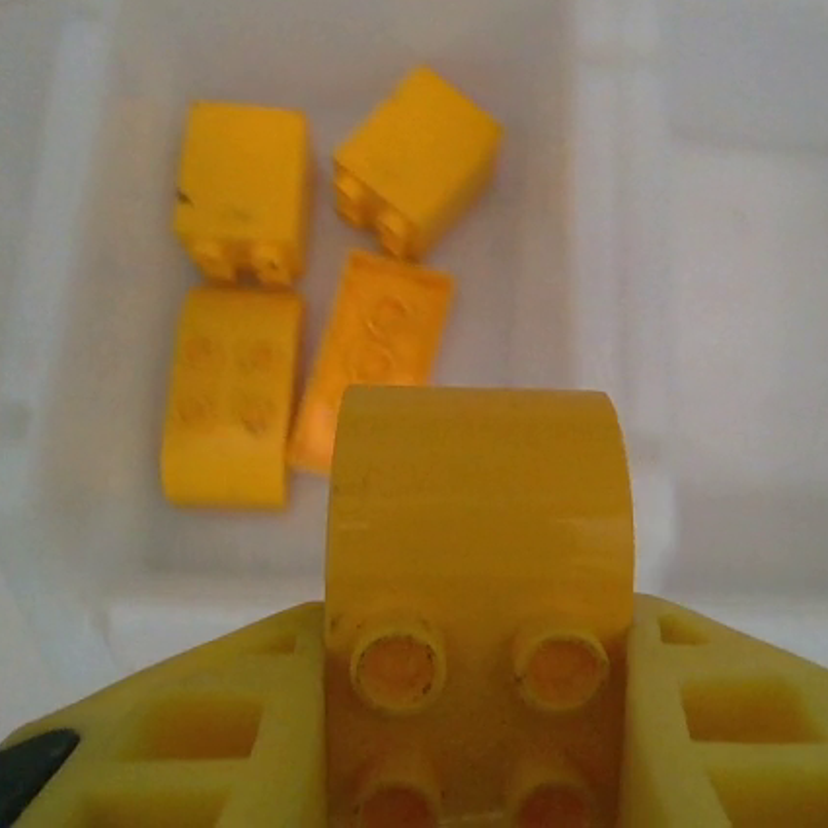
### From the viewpoint of someone facing the lens, which side is the yellow brick @ (230,400) on when compared to the yellow lego @ (415,164), left or right?
right

### Starting above the yellow brick @ (230,400), does the gripper need to move right in the image to reach the yellow lego @ (415,164)?
yes

